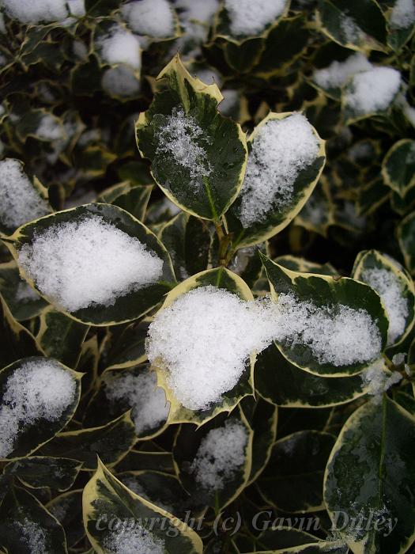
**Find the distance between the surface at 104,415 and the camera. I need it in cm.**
28.7 centimetres

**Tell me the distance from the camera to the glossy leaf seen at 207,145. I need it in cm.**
24.7 centimetres

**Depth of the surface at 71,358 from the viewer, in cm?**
28.7 centimetres

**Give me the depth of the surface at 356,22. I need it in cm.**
31.7 centimetres

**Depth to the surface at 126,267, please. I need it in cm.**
25.2 centimetres

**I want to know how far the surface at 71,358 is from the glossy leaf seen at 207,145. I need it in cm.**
9.7 centimetres

